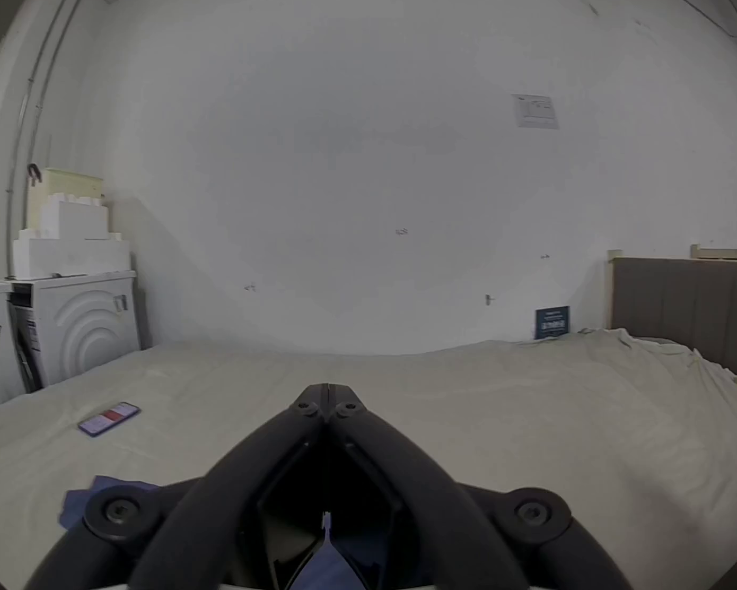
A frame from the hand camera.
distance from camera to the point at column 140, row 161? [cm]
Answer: 115.2
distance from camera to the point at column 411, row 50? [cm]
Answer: 102.6
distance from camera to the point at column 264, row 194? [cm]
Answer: 115.3
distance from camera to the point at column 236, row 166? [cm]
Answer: 113.9
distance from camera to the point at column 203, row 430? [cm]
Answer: 56.5
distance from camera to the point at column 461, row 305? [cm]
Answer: 118.1
